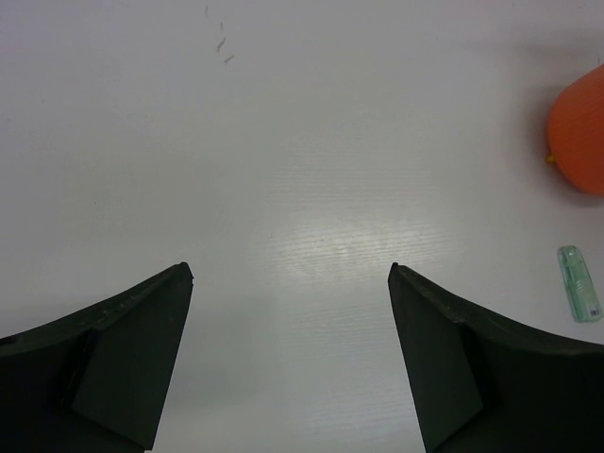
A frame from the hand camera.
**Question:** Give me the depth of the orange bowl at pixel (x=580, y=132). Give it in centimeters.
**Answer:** 37.3 cm.

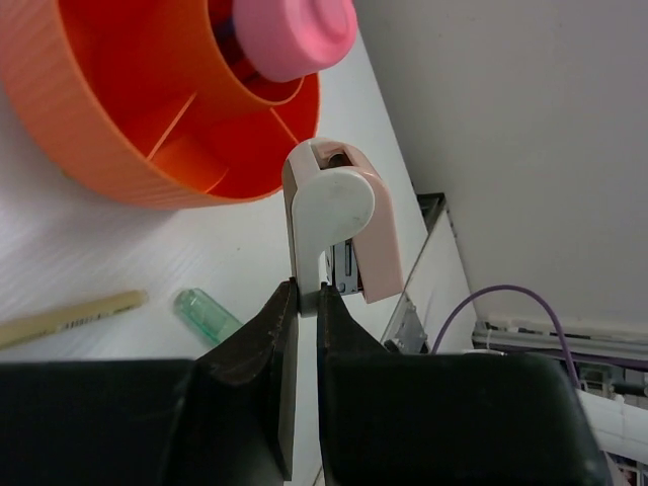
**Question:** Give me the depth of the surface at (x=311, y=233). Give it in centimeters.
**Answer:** 12.4 cm.

